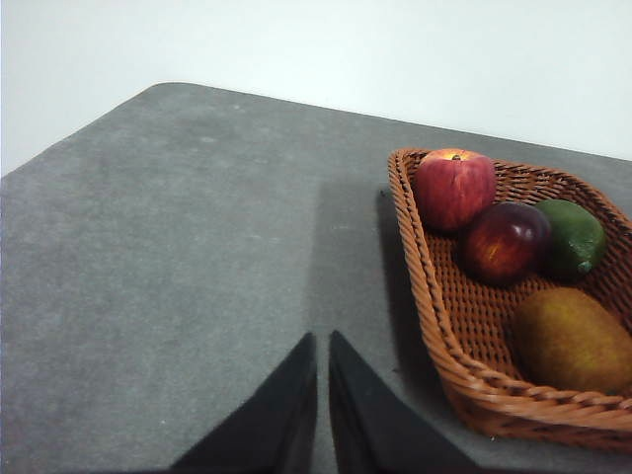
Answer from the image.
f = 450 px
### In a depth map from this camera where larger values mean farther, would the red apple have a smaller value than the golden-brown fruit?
No

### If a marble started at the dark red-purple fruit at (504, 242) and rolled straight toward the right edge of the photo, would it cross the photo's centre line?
No

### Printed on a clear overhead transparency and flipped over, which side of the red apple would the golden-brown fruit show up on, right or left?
Left

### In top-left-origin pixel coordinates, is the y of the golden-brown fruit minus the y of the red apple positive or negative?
Positive

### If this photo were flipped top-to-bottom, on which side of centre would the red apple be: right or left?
Right

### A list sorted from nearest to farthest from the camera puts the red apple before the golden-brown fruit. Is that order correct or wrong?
Wrong

